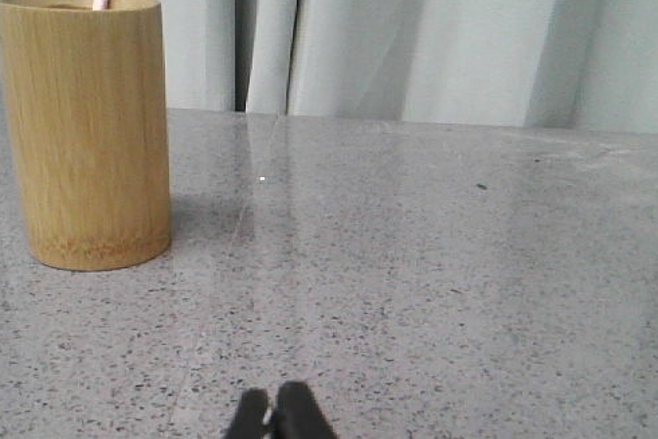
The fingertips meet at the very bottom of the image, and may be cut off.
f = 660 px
Depth-wise, along the approach, the bamboo cylinder lies in front of the fingers by 21 centimetres.
You point straight at the bamboo cylinder after moving 9 centimetres to the left and 2 centimetres up.
